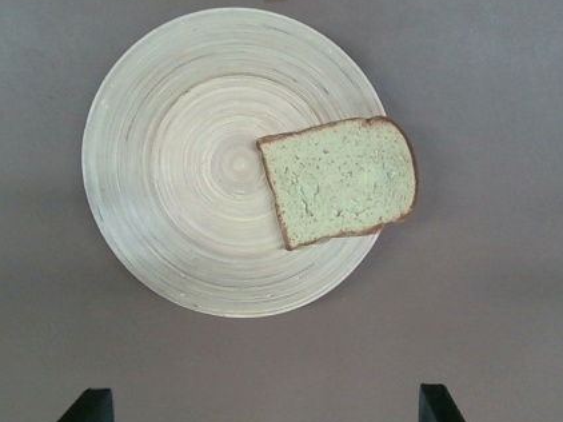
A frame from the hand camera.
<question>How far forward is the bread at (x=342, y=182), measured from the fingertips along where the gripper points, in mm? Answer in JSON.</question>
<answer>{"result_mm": 334}</answer>
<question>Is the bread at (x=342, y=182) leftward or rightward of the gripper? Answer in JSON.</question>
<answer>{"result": "right"}</answer>
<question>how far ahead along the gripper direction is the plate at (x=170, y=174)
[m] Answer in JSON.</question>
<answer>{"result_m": 0.370}</answer>
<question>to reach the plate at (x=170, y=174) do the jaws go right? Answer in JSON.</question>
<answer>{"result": false}</answer>
